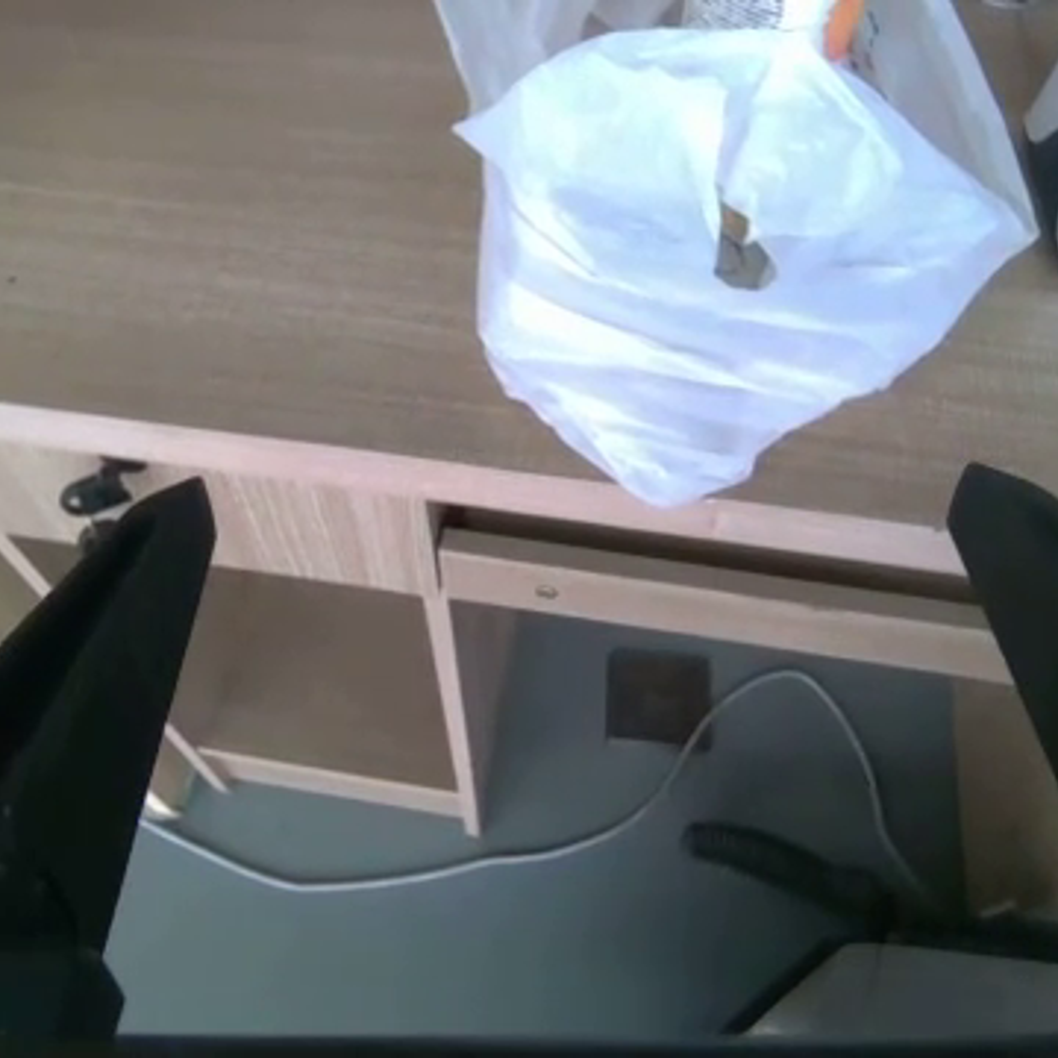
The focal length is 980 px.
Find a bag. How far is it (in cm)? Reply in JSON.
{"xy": [745, 248], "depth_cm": 28.3}
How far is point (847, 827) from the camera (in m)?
0.958
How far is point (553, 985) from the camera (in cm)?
89.1
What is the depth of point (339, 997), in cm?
89.1
